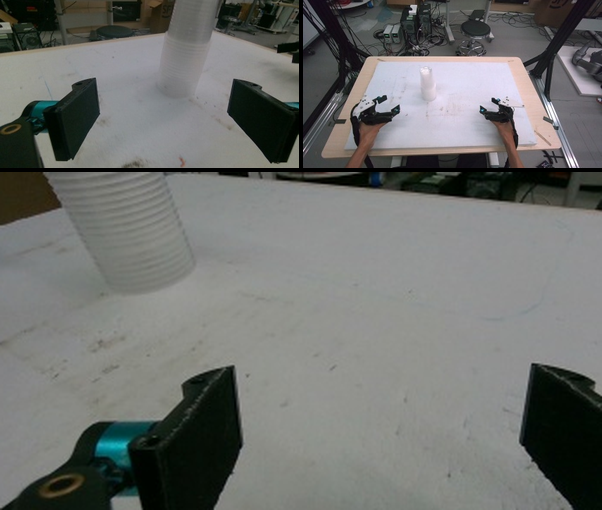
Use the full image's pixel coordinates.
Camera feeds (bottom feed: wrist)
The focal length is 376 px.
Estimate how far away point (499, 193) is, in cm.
146.3
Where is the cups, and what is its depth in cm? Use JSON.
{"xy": [126, 230], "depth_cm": 25.4}
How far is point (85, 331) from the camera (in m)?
0.245
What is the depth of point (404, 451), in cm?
15.0
